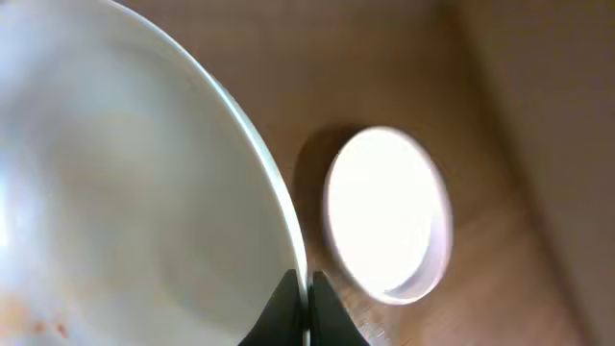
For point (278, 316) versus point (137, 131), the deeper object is point (137, 131).
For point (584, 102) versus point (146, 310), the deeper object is point (584, 102).
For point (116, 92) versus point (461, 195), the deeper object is point (461, 195).
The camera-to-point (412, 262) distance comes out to 0.367 m.
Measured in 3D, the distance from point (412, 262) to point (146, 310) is 0.314 m.
